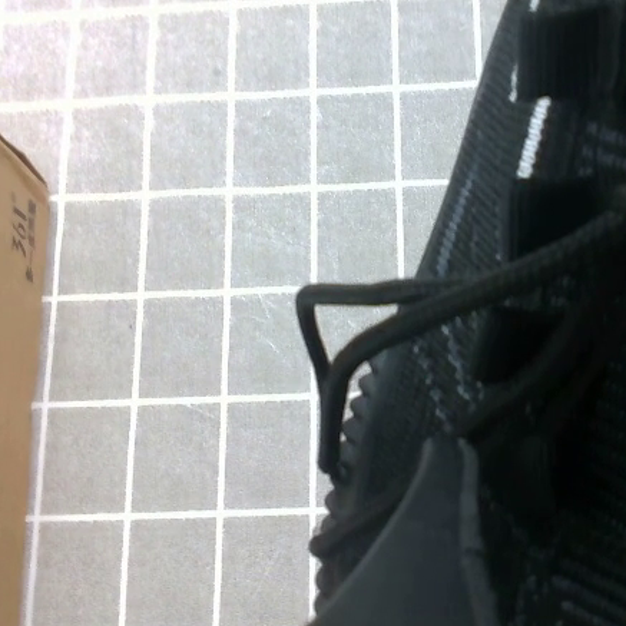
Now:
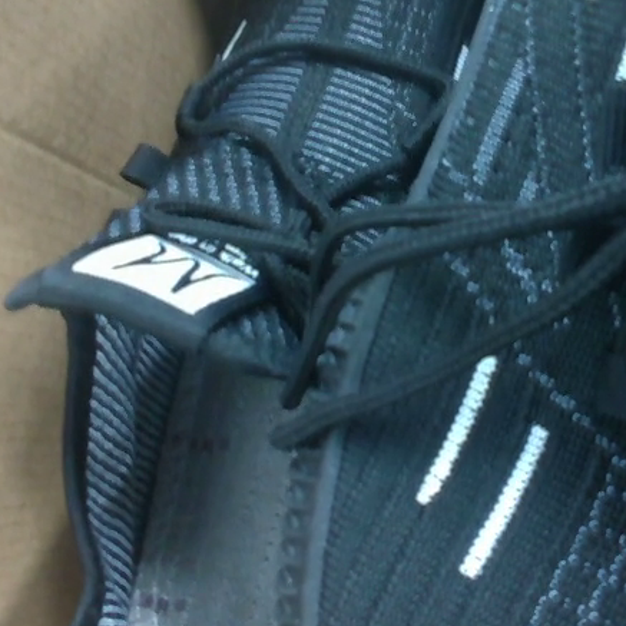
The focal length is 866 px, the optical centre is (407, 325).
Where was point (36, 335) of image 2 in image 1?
out of view
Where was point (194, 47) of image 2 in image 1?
out of view
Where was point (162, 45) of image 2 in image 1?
out of view
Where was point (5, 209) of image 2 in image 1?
out of view
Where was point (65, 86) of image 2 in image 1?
out of view
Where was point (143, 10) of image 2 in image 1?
out of view
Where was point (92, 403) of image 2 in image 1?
out of view
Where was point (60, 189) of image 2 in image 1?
out of view
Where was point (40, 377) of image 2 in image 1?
out of view
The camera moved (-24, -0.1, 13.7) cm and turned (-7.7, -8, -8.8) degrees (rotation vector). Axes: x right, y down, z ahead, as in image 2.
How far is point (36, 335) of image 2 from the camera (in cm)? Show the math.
Same point in image 1: out of view, so can't triangulate
Estimated depth ≈ 21.8 cm
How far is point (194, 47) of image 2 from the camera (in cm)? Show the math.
Same point in image 1: out of view, so can't triangulate
Estimated depth ≈ 27.5 cm
